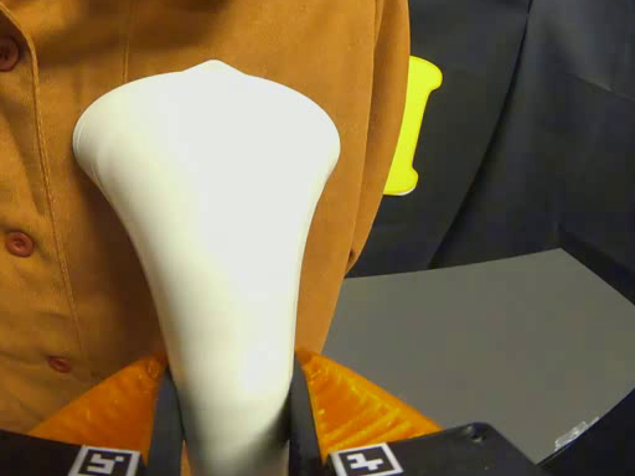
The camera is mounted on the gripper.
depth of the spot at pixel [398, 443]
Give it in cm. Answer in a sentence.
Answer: From the lens, the spot at pixel [398, 443] is about 8.2 centimetres away.
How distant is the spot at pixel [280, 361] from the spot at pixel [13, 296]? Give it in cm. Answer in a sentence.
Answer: The direct distance between the spot at pixel [13, 296] and the spot at pixel [280, 361] works out to 15.2 centimetres.
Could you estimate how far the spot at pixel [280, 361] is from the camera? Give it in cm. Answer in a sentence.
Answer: Relative to the camera, the spot at pixel [280, 361] sits at a depth of 12.0 centimetres.
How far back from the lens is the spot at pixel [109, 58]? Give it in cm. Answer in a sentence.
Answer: The spot at pixel [109, 58] sits 13.6 centimetres from the camera.
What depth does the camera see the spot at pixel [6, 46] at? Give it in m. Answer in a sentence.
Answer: Looking through the camera, the spot at pixel [6, 46] is about 0.108 metres away.
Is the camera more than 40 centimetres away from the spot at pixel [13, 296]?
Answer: nope
